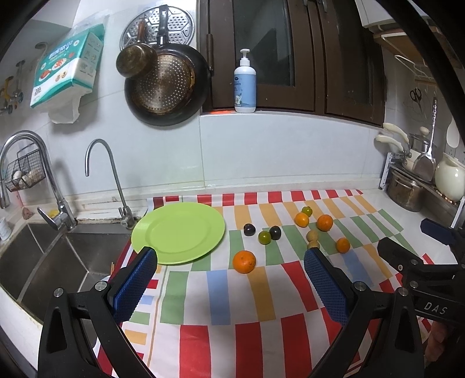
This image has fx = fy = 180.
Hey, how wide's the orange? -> 1.6 inches
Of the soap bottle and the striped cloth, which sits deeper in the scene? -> the soap bottle
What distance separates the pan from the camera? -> 13.3 inches
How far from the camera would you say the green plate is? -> 15.8 inches
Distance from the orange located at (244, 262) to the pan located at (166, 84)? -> 16.3 inches
